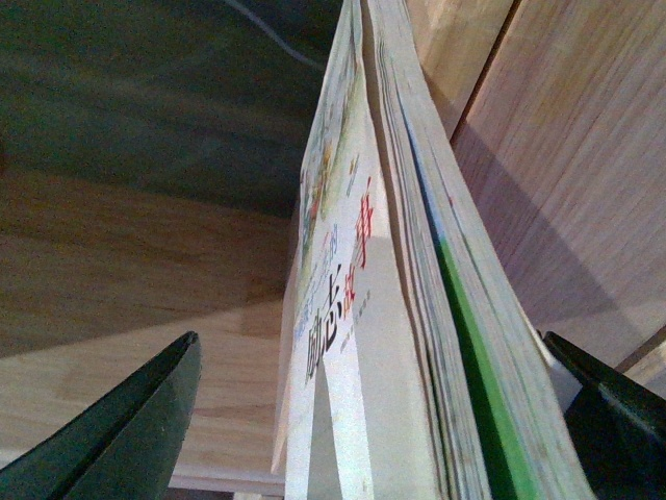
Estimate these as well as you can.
Compute the depth of pixel column 619, row 176 in camera coordinates. Measure in metres. Leave out the unit.
Answer:
0.128
Which has the larger distance to the camera, pixel column 661, row 407 or pixel column 242, row 302?
Answer:
pixel column 242, row 302
Distance of pixel column 560, row 163 from the lens (metres)? Leave out the unit.
Answer:
0.124
So how far away from us is pixel column 46, row 423 in this picture (metres)? Leave out the unit.
Answer:
0.259
Now determine: pixel column 443, row 268 or pixel column 500, row 241, which is farther from the camera?
Answer:
pixel column 500, row 241
